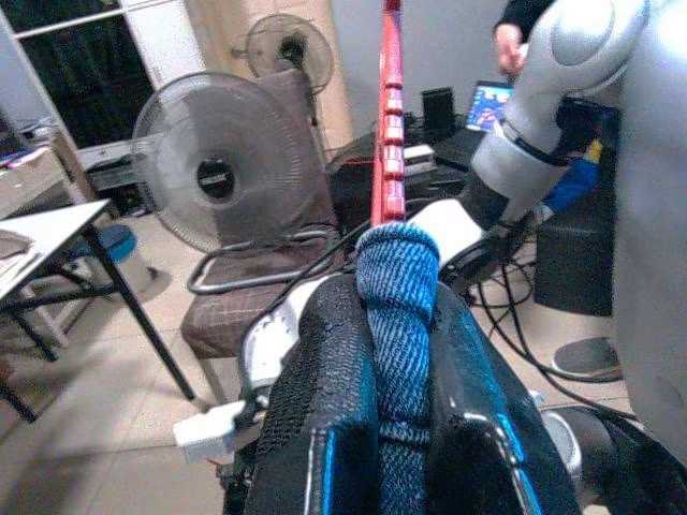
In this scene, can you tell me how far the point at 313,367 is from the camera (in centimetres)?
6.5

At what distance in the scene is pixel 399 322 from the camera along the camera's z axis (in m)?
0.07

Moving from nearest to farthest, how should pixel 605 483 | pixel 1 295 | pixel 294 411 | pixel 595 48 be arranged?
pixel 294 411 < pixel 595 48 < pixel 605 483 < pixel 1 295

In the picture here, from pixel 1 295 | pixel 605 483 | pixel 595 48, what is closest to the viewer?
pixel 595 48

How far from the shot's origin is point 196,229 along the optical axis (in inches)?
42.67

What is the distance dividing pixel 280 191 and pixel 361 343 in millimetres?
972

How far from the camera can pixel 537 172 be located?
0.32m

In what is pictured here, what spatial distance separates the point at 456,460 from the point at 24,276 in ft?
3.34

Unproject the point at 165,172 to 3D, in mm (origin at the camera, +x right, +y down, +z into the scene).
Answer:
(-426, -204, 1022)

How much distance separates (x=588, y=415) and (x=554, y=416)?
0.103 ft

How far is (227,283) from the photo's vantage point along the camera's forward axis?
110.0 cm

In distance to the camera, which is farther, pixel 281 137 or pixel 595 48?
pixel 281 137

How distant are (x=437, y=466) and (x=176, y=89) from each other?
104.7cm

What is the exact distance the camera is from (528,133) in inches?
12.40

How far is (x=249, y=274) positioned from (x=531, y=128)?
36.14 inches

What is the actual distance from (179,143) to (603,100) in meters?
0.91

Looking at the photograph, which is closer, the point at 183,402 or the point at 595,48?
the point at 595,48

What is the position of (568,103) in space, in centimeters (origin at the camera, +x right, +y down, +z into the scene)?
(15.1, -10.6, 29.6)

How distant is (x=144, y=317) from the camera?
117.1 centimetres

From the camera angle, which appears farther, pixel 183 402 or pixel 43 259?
pixel 183 402

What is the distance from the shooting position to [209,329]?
1.04 metres

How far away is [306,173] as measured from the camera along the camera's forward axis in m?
1.02

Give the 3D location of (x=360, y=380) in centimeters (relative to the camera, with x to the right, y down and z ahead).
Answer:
(0.2, 1.7, 6.2)
